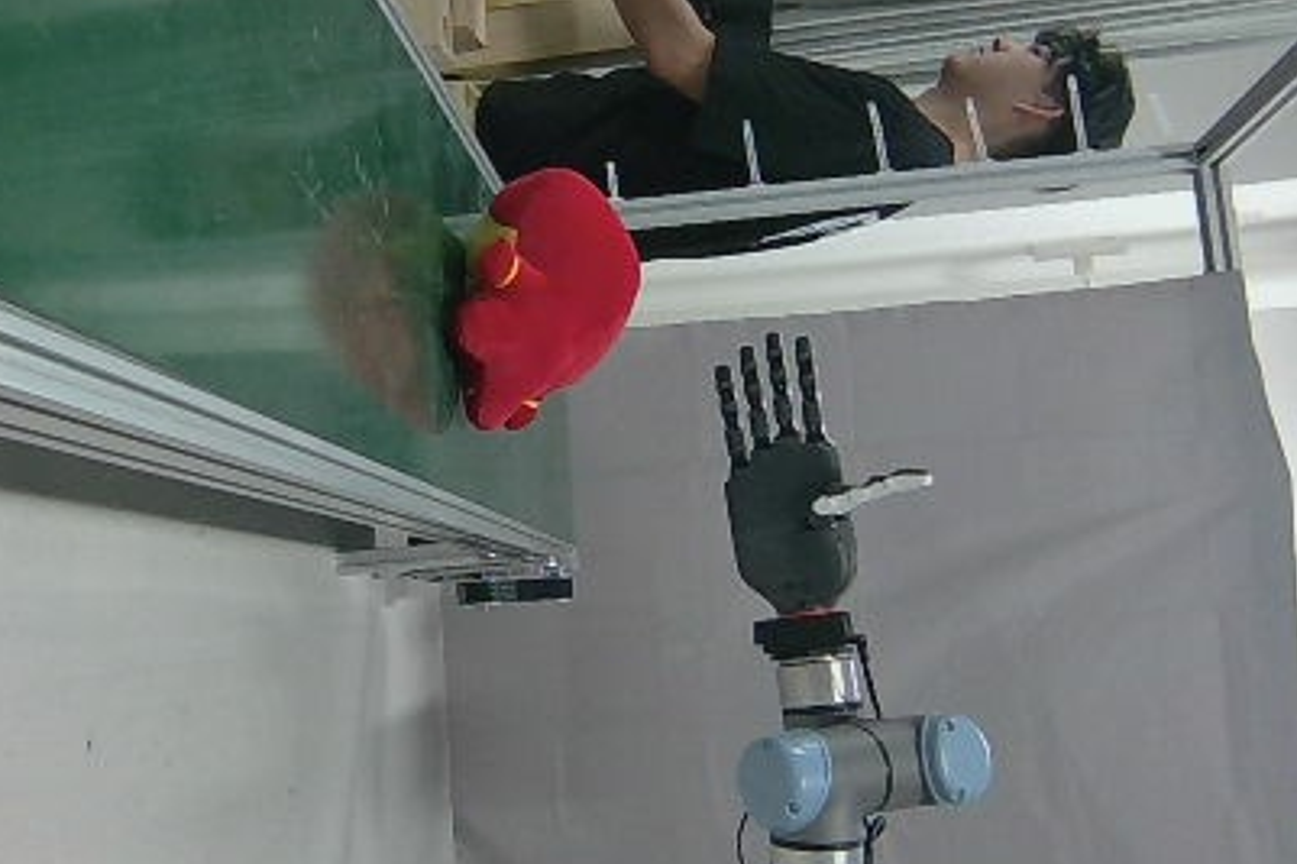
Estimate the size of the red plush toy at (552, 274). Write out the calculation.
Real size: about 16.7 cm
Endpoints: (469, 413), (601, 194)
Apparent size = sqrt((601 - 469)^2 + (413 - 194)^2) = 256 px
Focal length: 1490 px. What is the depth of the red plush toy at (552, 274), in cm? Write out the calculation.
Depth = focal length * real size / apparent size = 1490 * 16.7 / 256 = 97.2 cm
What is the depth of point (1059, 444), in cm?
166.3
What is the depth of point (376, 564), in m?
1.384
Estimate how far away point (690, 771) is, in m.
1.700
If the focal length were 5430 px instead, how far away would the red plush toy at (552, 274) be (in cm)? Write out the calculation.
Depth = focal length * real size / apparent size = 5430 * 16.7 / 256 = 354.2 cm
